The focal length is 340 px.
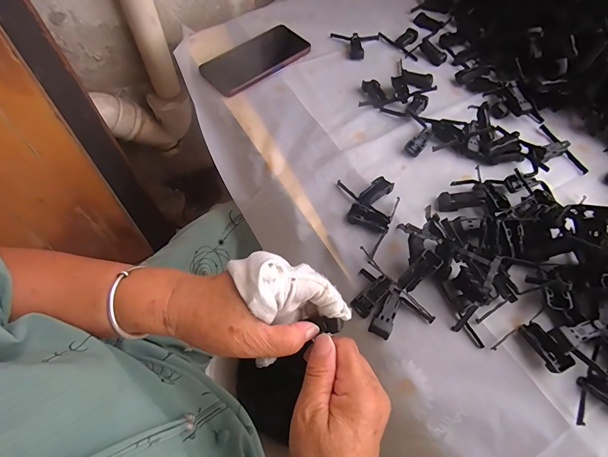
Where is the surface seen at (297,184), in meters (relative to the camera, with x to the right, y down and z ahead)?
(-0.008, -0.054, 0.420)

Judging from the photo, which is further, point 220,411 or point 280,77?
point 280,77

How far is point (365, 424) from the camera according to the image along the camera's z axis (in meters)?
0.226

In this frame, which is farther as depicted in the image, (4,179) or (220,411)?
(4,179)

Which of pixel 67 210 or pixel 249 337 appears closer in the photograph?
pixel 249 337

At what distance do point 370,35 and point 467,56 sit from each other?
0.506 feet

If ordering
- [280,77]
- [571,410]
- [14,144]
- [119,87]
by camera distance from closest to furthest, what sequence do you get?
[571,410], [280,77], [14,144], [119,87]

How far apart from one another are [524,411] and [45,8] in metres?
0.795

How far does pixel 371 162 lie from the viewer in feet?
1.438

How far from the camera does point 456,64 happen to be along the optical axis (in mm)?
533

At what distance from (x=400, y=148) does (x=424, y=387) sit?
28.3 centimetres

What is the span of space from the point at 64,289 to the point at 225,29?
0.478m

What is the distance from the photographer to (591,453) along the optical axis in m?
0.286

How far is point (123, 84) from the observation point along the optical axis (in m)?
0.694

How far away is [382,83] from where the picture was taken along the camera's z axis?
1.632 feet

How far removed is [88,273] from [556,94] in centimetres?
58.0

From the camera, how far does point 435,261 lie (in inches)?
13.03

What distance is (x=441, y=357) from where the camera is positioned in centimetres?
32.5

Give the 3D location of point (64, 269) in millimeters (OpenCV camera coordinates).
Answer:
(-188, 32, 271)

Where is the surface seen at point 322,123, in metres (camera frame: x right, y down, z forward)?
(0.025, -0.142, 0.470)

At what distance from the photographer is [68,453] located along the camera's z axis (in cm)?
18.6

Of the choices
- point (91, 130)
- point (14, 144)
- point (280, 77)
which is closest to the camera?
point (280, 77)

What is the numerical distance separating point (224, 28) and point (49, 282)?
0.475 m
